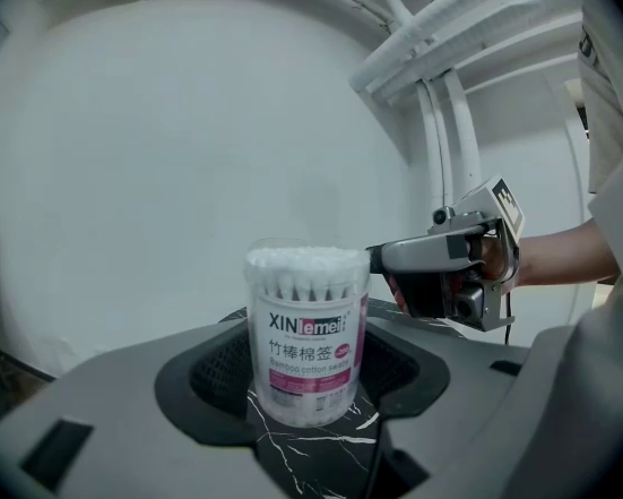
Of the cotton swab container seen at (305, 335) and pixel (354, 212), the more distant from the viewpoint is pixel (354, 212).
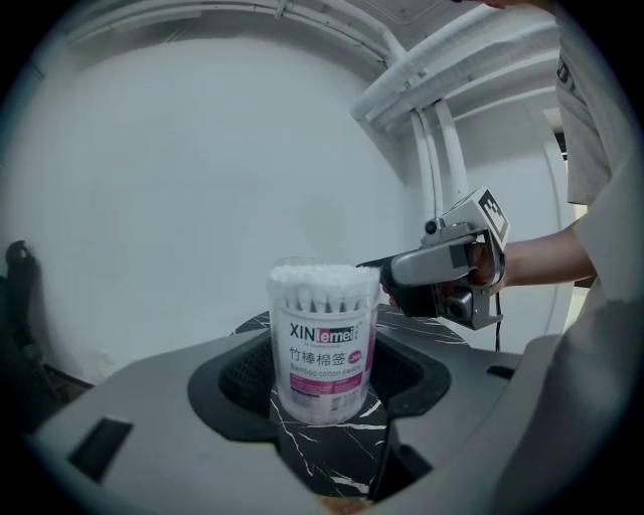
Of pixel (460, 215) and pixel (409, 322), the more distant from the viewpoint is pixel (409, 322).
